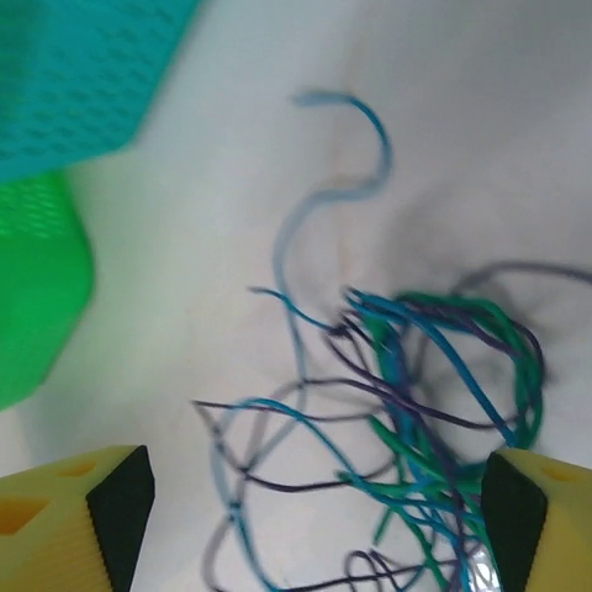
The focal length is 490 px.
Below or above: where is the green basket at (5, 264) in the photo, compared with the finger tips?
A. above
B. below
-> A
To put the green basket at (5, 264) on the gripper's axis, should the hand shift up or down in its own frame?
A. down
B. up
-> A
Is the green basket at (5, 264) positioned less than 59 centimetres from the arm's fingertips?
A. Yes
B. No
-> A
